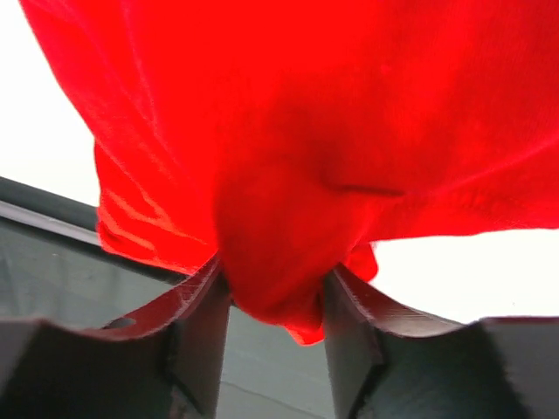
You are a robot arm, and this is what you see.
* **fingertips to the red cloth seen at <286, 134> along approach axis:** 0.5 cm
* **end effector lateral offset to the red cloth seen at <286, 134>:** 0.4 cm right
